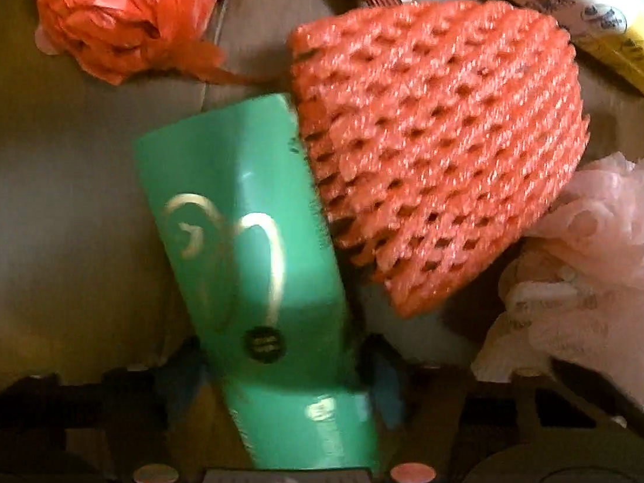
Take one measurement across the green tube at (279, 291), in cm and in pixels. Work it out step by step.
Real span ≈ 4.3 cm
Edge pixels: (190, 316), (340, 274)
Span in the image = sqrt((340 - 190)^2 + (316 - 274)^2) = 156 px
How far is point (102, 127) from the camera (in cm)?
13.3
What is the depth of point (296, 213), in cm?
10.8
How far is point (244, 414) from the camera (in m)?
0.123
